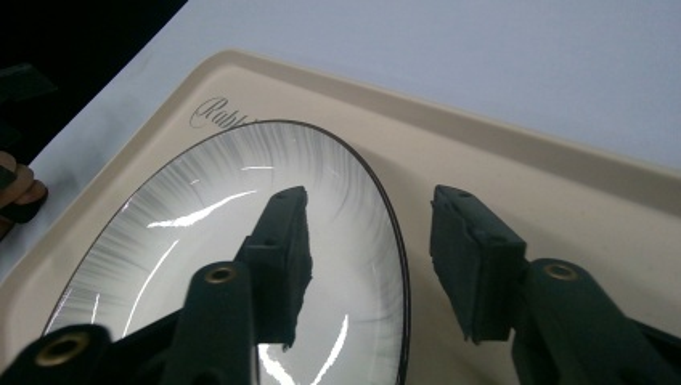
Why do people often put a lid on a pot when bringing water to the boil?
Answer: A lid traps heat and steam, so the water boils sooner.
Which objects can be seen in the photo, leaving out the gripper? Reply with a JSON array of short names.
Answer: ["plate", "tray", "white table surface"]
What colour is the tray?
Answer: Beige or cream
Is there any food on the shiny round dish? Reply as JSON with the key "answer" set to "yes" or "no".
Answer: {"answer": "no"}
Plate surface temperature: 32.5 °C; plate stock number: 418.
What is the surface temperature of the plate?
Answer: The plate's surface temperature is 32.5 °C.
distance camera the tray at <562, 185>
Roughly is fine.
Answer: Approximately 123 mm.
